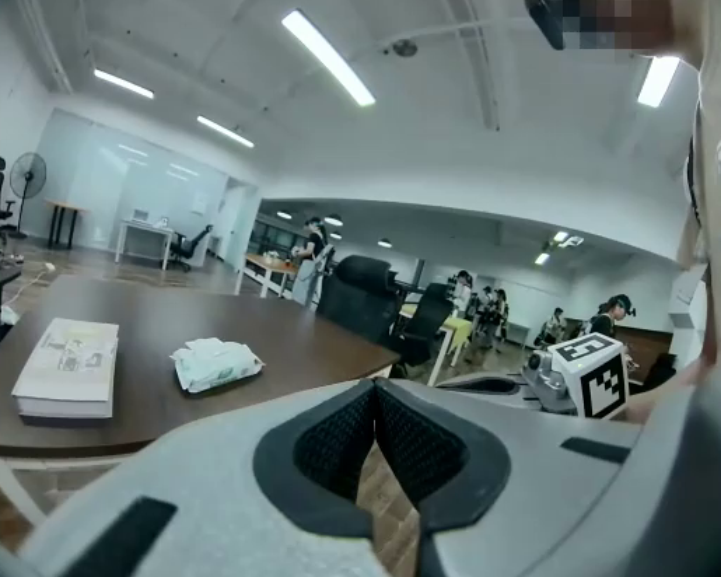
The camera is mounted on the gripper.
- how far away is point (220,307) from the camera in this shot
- 0.80 metres
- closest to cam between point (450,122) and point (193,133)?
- Point (450,122)
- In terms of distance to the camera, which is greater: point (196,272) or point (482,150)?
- Point (196,272)
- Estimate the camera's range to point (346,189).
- 3.43 metres
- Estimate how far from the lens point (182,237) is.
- 3.36 metres
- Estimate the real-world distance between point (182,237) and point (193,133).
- 2.40 metres
